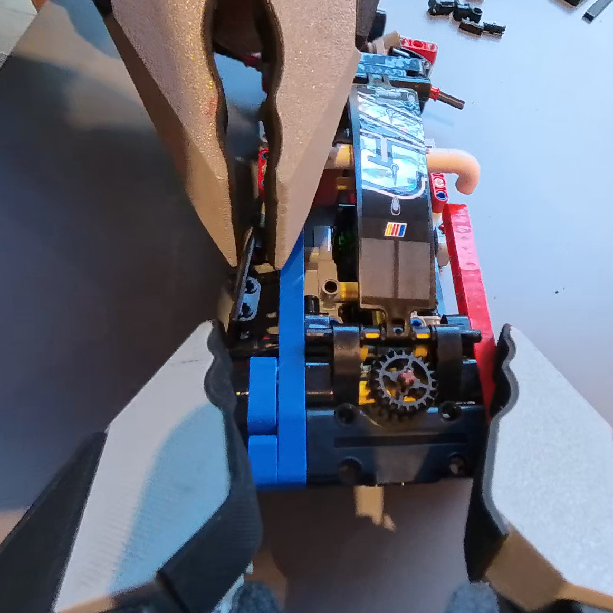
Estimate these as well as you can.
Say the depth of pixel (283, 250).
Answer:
Its depth is about 14cm.
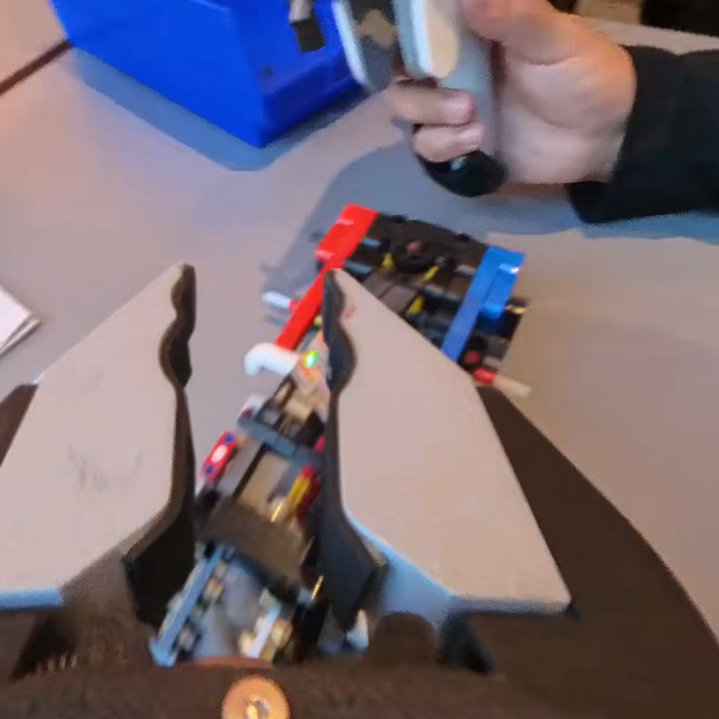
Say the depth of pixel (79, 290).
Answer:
Its depth is about 31cm.
